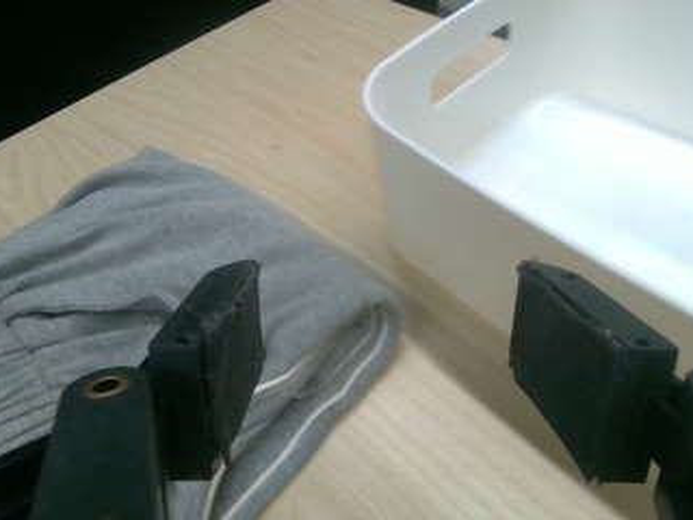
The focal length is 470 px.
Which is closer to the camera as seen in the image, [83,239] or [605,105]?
[83,239]

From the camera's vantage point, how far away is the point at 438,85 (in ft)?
1.153

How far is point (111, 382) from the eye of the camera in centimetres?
7.0

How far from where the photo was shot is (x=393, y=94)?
0.223 m

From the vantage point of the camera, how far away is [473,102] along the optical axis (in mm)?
283

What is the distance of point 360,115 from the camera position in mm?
340

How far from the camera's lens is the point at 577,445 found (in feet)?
0.232

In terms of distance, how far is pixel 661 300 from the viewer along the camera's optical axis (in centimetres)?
12.9

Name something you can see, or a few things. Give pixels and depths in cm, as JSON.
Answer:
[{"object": "white bin", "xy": [642, 206], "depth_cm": 26.3}]

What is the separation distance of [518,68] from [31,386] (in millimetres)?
311

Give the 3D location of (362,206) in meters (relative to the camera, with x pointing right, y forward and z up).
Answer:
(0.010, 0.286, 0.032)

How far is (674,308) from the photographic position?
0.128 meters

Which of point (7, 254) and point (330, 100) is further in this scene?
point (330, 100)

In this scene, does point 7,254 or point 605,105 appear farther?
point 605,105

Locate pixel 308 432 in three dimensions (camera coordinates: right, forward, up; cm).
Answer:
(-1.7, 20.8, -7.7)

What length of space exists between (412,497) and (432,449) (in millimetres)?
21

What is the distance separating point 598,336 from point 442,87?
317 millimetres

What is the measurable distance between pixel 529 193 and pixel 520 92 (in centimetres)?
8.1
